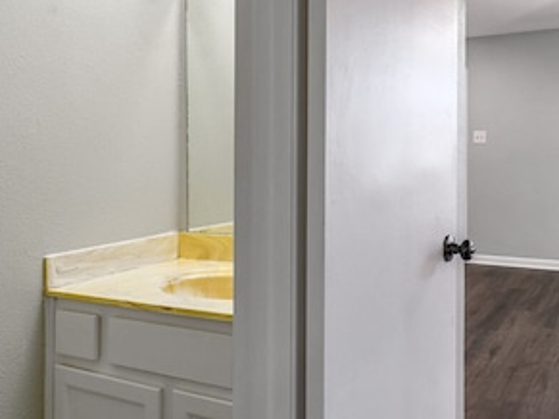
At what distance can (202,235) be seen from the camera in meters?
2.34

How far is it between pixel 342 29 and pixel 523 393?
8.01 ft

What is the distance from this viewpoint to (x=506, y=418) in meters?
2.55

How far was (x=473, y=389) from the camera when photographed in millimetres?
2884

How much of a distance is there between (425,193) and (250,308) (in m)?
0.52

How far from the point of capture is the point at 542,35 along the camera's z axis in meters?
5.38

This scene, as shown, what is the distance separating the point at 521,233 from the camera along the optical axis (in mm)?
5690

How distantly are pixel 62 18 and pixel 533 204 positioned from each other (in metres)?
4.93

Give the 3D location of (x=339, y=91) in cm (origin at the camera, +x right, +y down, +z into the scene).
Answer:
(11, -20, 98)

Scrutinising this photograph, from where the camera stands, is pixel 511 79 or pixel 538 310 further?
pixel 511 79

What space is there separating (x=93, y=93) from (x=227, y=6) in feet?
1.89

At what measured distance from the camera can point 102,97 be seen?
208cm

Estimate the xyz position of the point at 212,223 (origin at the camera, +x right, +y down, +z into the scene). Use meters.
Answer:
(-0.25, 0.05, 2.34)

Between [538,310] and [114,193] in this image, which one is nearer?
[114,193]

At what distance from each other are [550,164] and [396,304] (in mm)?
4943

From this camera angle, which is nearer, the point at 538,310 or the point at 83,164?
the point at 83,164

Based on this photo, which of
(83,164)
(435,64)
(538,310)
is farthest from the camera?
(538,310)

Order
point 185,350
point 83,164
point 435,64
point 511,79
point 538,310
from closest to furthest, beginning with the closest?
1. point 435,64
2. point 185,350
3. point 83,164
4. point 538,310
5. point 511,79

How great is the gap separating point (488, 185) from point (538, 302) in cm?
178

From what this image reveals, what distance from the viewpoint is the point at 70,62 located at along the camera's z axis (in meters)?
1.97

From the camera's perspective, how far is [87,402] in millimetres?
1903

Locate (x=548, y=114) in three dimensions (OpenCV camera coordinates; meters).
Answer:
(2.71, -0.95, 5.42)

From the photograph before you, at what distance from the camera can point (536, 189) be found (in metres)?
5.55
